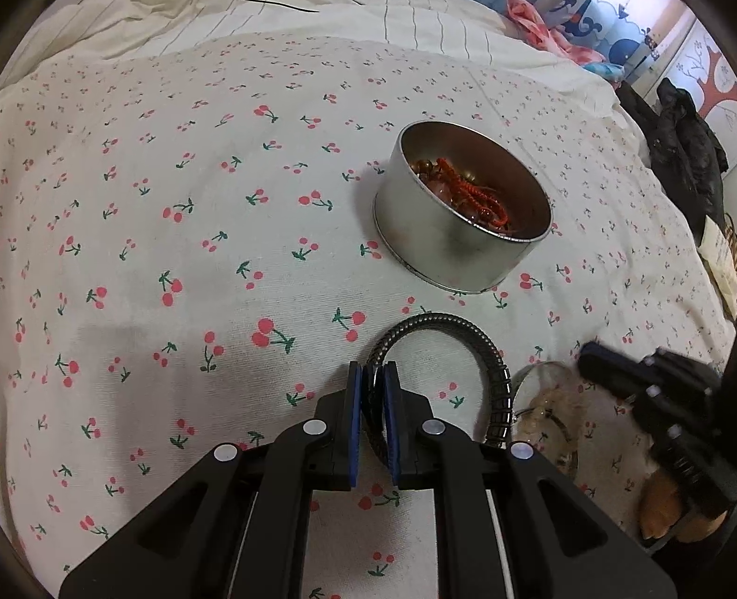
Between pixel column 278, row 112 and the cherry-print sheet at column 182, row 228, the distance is eleven centimetres.
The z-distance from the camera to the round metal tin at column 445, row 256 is thirteen centimetres.
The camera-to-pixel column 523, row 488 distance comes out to five centimetres.
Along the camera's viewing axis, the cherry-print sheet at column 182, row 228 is thirteen centimetres out.
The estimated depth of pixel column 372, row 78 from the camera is twenty-three centimetres.
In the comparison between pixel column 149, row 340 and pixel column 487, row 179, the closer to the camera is pixel column 149, row 340.
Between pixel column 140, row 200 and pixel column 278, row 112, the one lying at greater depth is pixel column 278, row 112.
